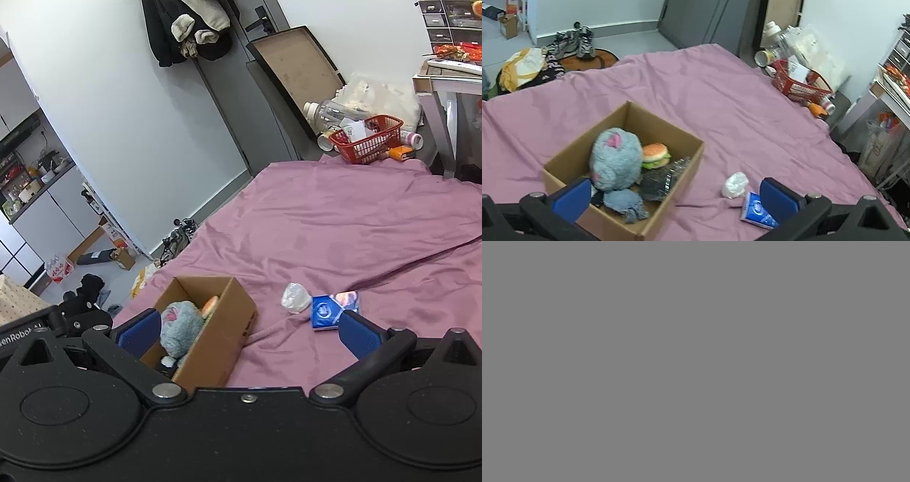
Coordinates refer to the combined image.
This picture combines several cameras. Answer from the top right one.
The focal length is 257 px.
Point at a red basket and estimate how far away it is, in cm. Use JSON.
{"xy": [800, 85], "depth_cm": 70.3}
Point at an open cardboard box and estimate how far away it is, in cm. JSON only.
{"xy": [693, 165], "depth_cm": 36.3}
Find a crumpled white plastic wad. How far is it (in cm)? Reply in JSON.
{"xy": [735, 184], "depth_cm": 40.8}
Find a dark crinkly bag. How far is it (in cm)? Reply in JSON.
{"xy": [662, 182], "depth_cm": 36.3}
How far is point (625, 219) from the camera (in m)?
0.338
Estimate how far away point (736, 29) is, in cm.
134.2
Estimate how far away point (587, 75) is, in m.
0.557
